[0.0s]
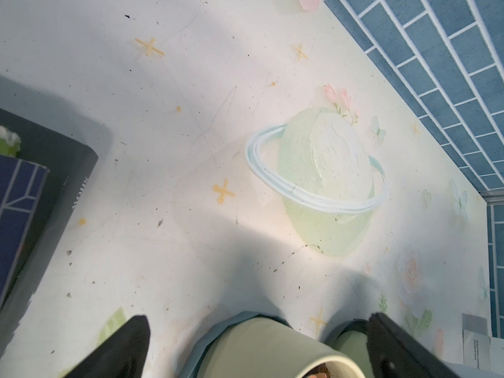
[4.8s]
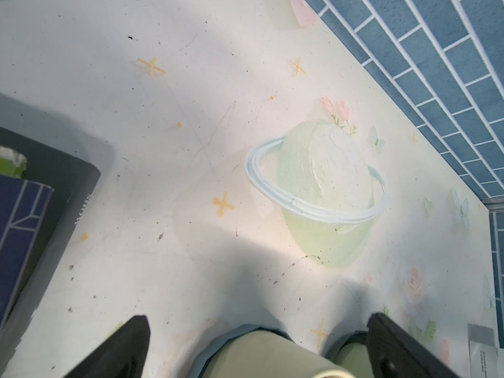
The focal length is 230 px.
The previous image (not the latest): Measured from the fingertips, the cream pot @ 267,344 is 0.08 m away.
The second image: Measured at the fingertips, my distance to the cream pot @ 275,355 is 0.09 m.
